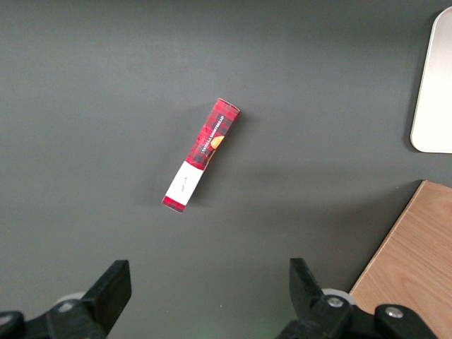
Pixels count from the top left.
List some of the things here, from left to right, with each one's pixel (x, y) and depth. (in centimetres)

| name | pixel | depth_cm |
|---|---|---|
| red plaid box | [223, 114] | 46.3 |
| white tray | [431, 131] | 55.4 |

